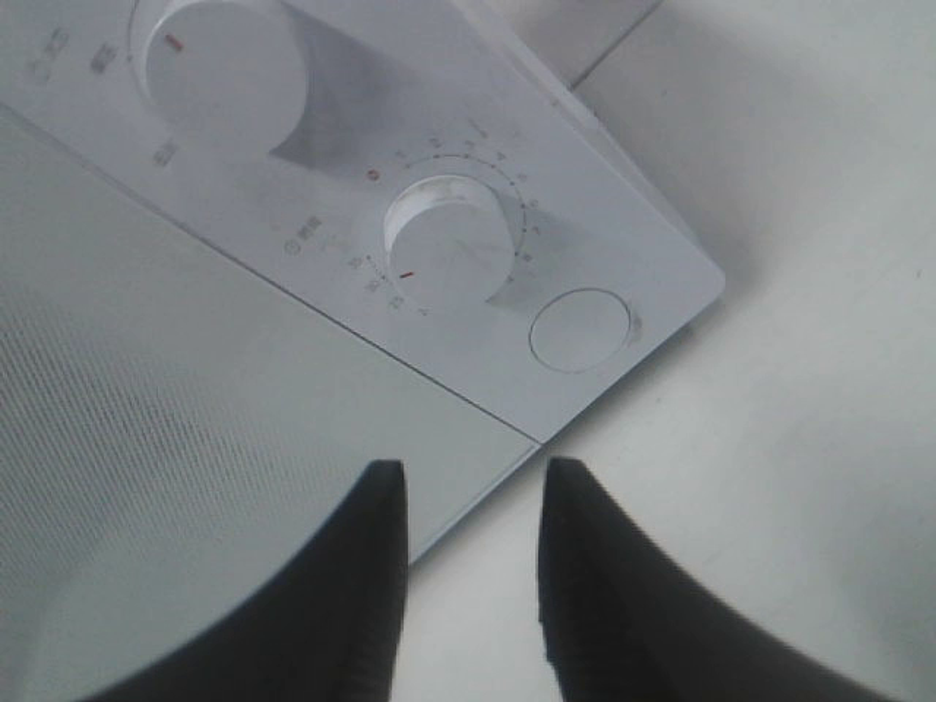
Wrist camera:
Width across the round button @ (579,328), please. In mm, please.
It's about 35 millimeters across.

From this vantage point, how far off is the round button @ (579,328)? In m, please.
The depth is 0.248 meters.

